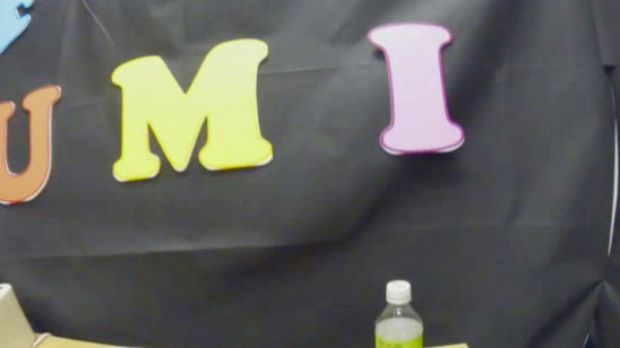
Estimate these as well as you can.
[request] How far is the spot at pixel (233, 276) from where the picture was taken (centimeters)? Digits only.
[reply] 71.4
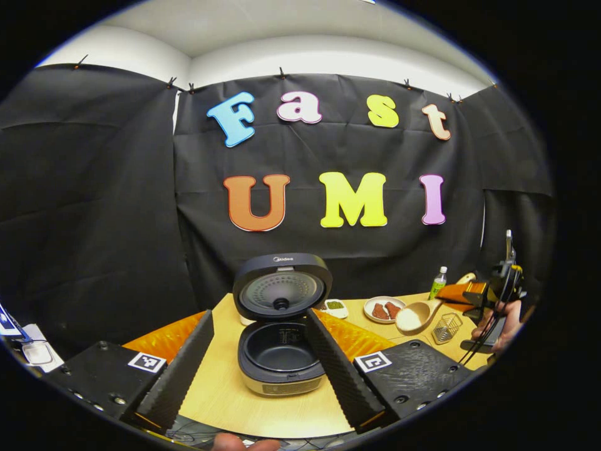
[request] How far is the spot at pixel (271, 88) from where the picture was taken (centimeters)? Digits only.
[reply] 82.8
